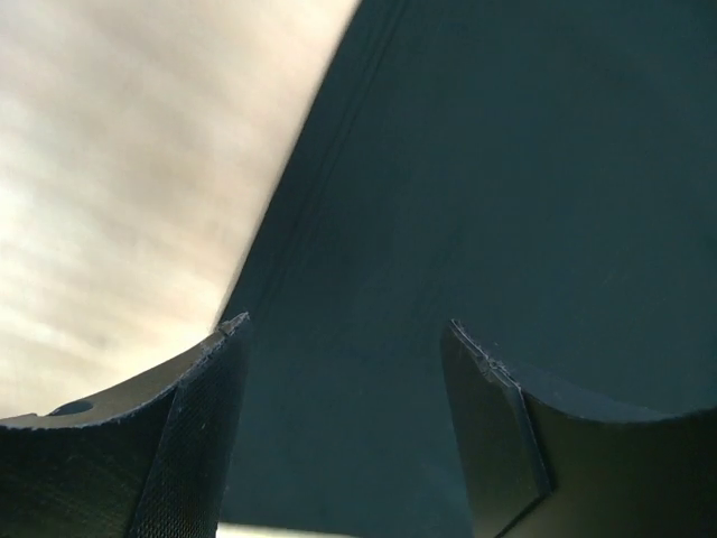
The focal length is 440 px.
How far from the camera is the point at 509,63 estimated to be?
239mm

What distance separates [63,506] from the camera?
0.184 ft

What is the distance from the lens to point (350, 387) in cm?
24.5

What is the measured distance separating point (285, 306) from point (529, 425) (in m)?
0.16

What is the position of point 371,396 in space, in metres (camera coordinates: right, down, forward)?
(0.007, 0.071, 0.252)

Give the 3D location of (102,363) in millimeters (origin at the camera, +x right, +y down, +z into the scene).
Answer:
(-116, 42, 197)

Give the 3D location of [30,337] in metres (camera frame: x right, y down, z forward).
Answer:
(-0.140, 0.028, 0.185)

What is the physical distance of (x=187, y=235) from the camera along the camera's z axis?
19.9 cm

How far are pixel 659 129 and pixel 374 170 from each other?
204 millimetres

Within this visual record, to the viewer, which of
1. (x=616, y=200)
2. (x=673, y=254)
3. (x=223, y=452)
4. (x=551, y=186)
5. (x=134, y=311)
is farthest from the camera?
(x=673, y=254)

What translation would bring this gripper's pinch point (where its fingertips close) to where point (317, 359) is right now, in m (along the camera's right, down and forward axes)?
(-0.019, 0.028, 0.085)

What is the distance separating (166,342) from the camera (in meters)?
0.20

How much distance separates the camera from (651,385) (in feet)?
1.11

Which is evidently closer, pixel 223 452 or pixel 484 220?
pixel 223 452

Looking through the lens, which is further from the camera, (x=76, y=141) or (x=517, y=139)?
(x=517, y=139)

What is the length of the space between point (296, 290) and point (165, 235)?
0.217 feet

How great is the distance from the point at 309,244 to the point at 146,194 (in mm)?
77

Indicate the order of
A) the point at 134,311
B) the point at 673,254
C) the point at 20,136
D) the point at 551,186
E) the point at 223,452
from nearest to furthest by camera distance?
1. the point at 223,452
2. the point at 20,136
3. the point at 134,311
4. the point at 551,186
5. the point at 673,254

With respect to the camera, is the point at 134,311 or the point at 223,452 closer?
the point at 223,452

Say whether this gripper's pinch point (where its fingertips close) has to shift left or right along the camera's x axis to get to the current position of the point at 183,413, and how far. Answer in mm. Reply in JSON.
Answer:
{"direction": "left", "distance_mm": 32}

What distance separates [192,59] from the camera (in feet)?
0.60

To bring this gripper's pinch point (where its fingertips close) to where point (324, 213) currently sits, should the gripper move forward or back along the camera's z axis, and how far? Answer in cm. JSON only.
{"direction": "forward", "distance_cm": 7.0}

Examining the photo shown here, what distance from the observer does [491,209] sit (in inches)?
9.99

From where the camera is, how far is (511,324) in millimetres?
277

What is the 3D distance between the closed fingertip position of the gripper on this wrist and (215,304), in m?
0.09

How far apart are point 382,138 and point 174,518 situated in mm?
186

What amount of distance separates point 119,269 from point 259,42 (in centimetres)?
11.7
